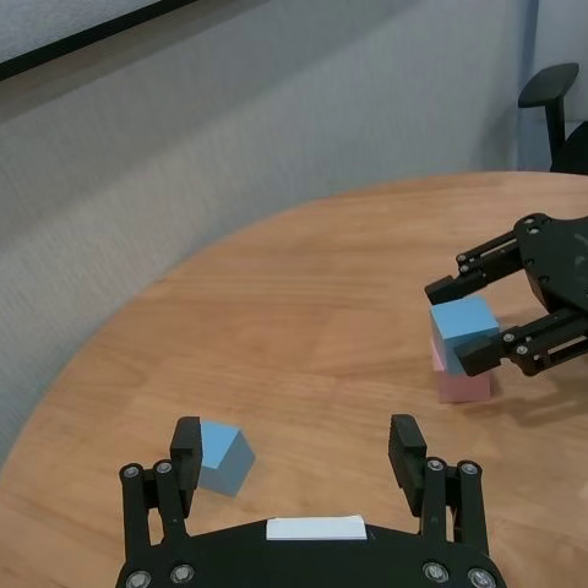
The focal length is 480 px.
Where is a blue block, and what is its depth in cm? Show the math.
Pixel: (228, 458)
Opposite edges: (225, 494), (228, 425)
Size in the image = √((228 − 225)² + (494 − 425)²) = 69 px
Physical size ≈ 4.0 cm
Depth = focal length × physical size ÷ size in the image = 480 × 4.0 ÷ 69 = 27.8 cm
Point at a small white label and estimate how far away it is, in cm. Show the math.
Pixel: (315, 527)
Opposite edges: (267, 527), (364, 527)
Size in the image = 364 − 267 = 97 px
Physical size ≈ 2.3 cm
Depth = focal length × physical size ÷ size in the image = 480 × 2.3 ÷ 97 = 11.4 cm
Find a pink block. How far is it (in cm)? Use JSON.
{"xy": [457, 388], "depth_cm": 28.6}
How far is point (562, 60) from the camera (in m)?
1.15
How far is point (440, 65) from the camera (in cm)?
91.6
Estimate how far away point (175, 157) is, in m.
0.54
